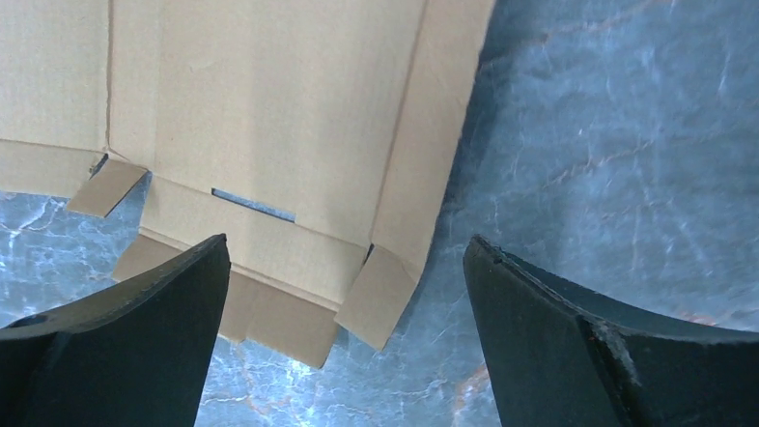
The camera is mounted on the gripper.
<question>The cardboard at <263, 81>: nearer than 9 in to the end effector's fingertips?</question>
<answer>yep</answer>
